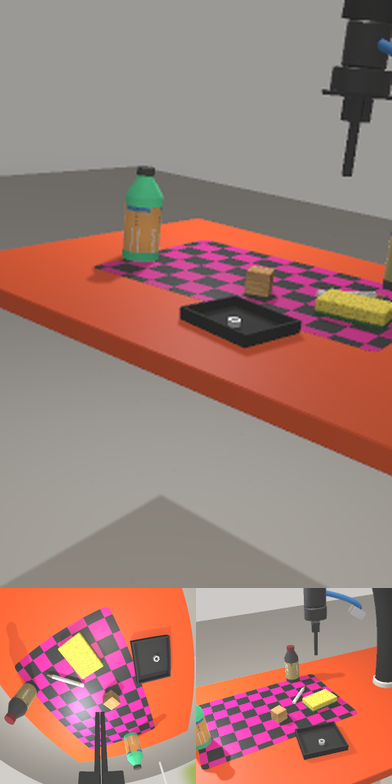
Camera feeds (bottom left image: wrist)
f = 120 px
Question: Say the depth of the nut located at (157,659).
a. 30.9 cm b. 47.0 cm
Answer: a. 30.9 cm

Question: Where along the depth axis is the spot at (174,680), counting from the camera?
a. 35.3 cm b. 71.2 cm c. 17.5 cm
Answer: a. 35.3 cm

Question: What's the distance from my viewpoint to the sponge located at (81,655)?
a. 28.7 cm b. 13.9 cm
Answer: a. 28.7 cm

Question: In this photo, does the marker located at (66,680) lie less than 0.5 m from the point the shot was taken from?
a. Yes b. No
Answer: a. Yes

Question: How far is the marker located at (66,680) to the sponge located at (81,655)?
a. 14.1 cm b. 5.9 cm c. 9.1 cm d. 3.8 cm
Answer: c. 9.1 cm

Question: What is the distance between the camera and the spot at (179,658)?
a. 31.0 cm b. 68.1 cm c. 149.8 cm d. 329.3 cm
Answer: a. 31.0 cm

